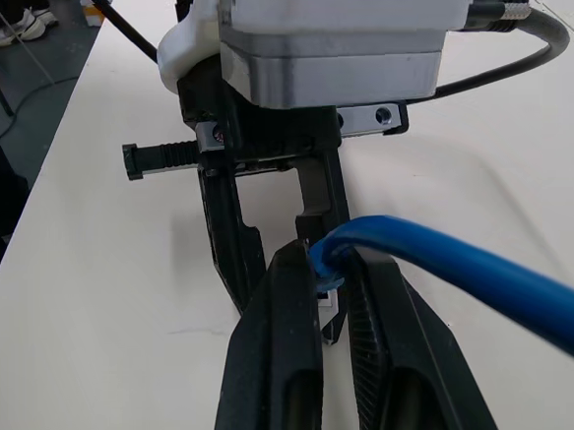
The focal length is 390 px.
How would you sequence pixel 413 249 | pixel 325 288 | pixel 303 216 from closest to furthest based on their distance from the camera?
pixel 413 249 < pixel 325 288 < pixel 303 216

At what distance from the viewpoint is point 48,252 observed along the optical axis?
0.585 feet

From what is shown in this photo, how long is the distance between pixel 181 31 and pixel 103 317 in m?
0.116

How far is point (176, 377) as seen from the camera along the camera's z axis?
0.477 ft

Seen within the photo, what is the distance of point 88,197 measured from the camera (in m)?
0.200

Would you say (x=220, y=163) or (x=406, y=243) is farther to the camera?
(x=220, y=163)

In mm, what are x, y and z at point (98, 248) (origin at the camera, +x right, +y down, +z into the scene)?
(-88, 16, 180)

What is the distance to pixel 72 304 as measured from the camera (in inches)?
6.39

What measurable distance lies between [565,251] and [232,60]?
189mm

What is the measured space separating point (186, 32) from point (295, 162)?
56 millimetres

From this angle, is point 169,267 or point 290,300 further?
point 169,267

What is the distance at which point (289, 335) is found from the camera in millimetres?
63

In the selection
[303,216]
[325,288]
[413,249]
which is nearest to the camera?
[413,249]

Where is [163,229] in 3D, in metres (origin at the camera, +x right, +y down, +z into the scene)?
(-0.060, 0.007, 0.188)

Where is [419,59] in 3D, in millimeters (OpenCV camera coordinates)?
(29, -34, 85)

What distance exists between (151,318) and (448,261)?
0.135m

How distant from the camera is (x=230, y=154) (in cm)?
12.0

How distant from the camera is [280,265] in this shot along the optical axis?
7.8 centimetres

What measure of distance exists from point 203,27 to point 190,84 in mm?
28

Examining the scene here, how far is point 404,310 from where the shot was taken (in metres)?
0.068

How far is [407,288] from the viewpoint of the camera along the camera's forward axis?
0.072 m

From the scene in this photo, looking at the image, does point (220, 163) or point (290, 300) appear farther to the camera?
point (220, 163)

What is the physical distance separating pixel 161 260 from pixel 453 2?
149 millimetres
